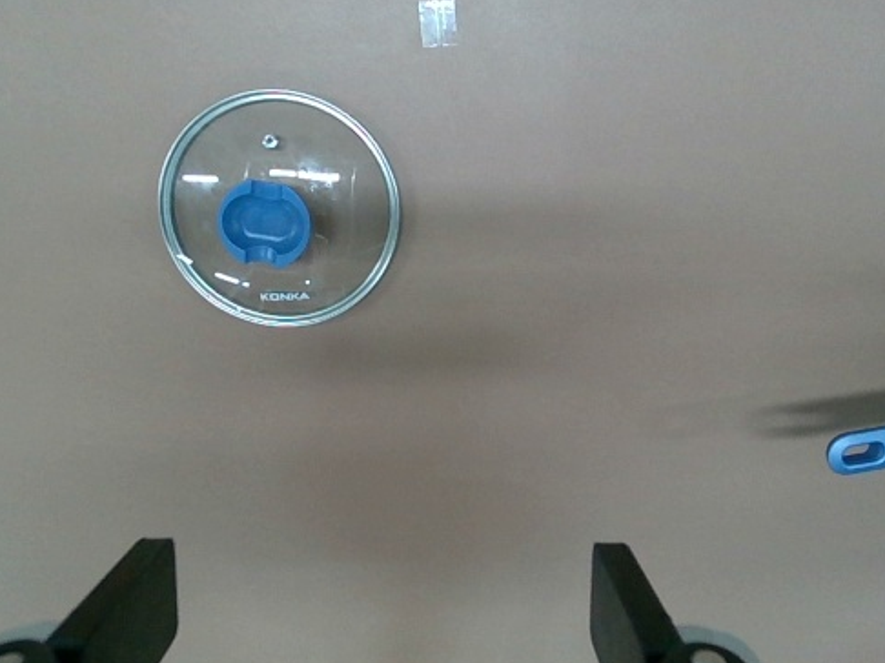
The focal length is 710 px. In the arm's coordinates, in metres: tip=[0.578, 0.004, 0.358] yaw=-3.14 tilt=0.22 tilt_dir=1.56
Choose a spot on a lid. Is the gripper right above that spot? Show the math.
Lid: at (277, 208)
Going straight down, the gripper lands at: (417, 221)
Error right in the image ≈ -0.089 m
Error up in the image ≈ 0.021 m
Image right, in the arm's axes = (cos(yaw), sin(yaw)) = (cos(-3.14), sin(-3.14)) = (-1.000, -0.002)
Image up, in the arm's axes = (-sin(yaw), cos(yaw)) = (0.002, -1.000)
Move = error right × image right + error up × image up = -0.089 × (-1.000, -0.002) + 0.021 × (0.002, -1.000) = (0.089, -0.021) m
Target = tip + move = (0.578, 0.004) + (0.089, -0.021) = (0.667, -0.017) m
Distance to move = √(0.089² + (-0.021)²) = 0.091 m
Lined up (within 0.02 m)? 0.091 ≥ 0.02, so no
